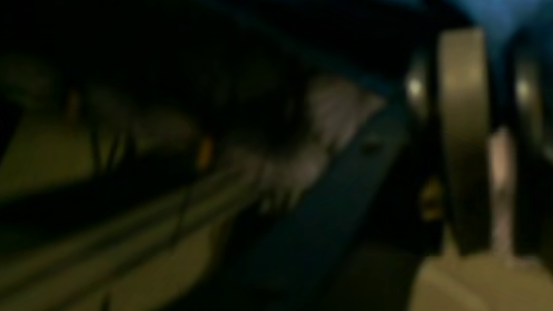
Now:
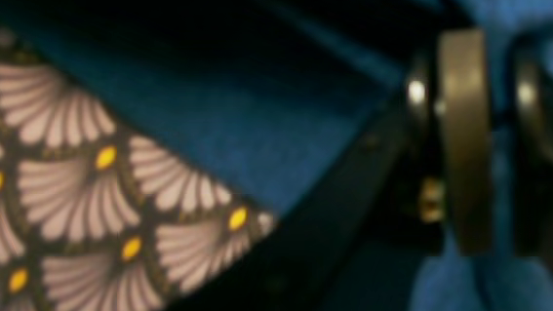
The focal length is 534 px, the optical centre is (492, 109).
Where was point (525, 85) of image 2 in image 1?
on the gripper
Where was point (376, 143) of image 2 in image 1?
on the gripper
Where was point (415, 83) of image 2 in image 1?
on the gripper
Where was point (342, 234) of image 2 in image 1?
on the gripper
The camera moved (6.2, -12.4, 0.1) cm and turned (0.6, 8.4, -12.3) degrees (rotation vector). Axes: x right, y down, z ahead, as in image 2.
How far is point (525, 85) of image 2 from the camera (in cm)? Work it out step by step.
In image 1: it moves with the camera, so can't triangulate
Depth ≈ 9.8 cm
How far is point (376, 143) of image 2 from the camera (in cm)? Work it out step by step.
In image 1: it moves with the camera, so can't triangulate
Depth ≈ 8.5 cm
